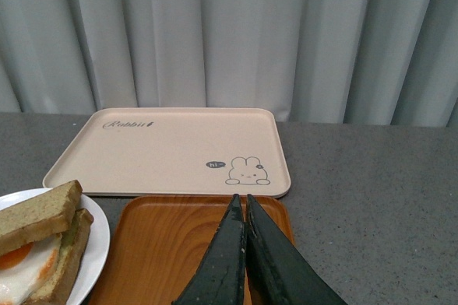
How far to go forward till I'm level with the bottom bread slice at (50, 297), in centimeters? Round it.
The bottom bread slice at (50, 297): 9 cm.
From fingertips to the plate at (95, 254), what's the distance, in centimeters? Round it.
Around 29 cm, I'd say.
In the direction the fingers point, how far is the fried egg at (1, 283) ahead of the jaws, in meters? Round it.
0.10 m in the pointing direction.
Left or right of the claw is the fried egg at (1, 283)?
It's left for the fried egg at (1, 283).
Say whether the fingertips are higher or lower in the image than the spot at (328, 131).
In the image, the fingertips appear lower than the spot at (328, 131).
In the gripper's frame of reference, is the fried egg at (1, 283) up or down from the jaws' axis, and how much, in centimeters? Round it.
It's 20 cm down in the gripper's frame.
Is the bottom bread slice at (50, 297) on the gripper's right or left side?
I'm going with left.
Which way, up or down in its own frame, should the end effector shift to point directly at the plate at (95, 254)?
Move the gripper down.
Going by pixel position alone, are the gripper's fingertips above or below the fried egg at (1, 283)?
The gripper's fingertips appear above the fried egg at (1, 283) in the 2D image.
